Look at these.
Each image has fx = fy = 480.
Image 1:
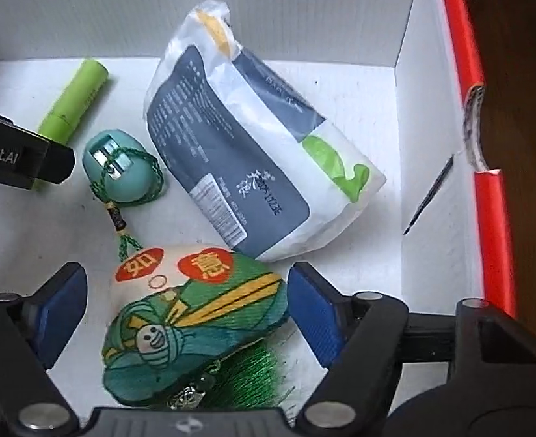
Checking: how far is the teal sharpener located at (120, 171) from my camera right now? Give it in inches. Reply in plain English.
8.7 inches, roughly.
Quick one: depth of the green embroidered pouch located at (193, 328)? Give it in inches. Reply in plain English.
Its depth is about 6.7 inches.
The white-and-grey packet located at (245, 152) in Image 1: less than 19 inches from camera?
yes
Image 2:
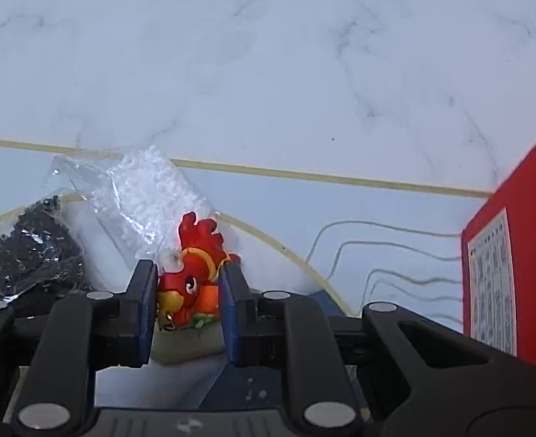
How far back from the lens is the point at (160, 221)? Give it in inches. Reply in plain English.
Depth: 7.1 inches.
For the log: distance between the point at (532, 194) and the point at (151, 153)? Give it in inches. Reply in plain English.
About 6.0 inches.
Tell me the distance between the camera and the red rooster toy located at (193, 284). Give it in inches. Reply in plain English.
It's roughly 5.7 inches from the lens.
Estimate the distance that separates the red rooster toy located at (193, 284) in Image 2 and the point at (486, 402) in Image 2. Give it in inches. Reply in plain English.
It comes to 3.9 inches.
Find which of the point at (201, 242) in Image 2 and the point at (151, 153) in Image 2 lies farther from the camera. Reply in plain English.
I think the point at (151, 153) in Image 2.
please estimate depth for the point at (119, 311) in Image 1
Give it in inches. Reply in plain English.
The point at (119, 311) in Image 1 sits about 6.9 inches away.
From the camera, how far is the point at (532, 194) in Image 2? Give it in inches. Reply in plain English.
That's 6.1 inches.
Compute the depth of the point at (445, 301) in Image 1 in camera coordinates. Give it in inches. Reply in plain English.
Maybe 5.9 inches.
